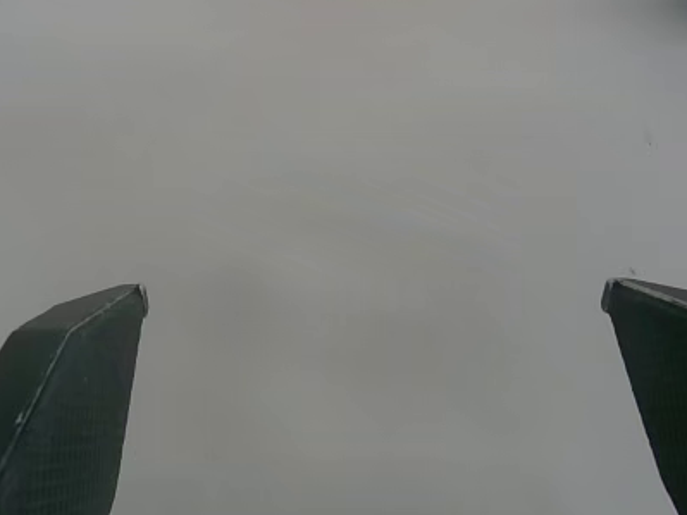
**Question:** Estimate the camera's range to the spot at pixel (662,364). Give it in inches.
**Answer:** It's 3.5 inches away.

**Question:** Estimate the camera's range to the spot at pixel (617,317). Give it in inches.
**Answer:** It's 4.0 inches away.

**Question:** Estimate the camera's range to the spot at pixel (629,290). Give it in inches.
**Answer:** It's 3.9 inches away.

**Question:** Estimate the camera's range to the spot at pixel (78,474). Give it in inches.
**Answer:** It's 2.8 inches away.

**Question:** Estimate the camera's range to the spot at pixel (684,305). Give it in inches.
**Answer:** It's 3.3 inches away.

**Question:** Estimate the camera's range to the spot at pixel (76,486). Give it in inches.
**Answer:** It's 2.7 inches away.

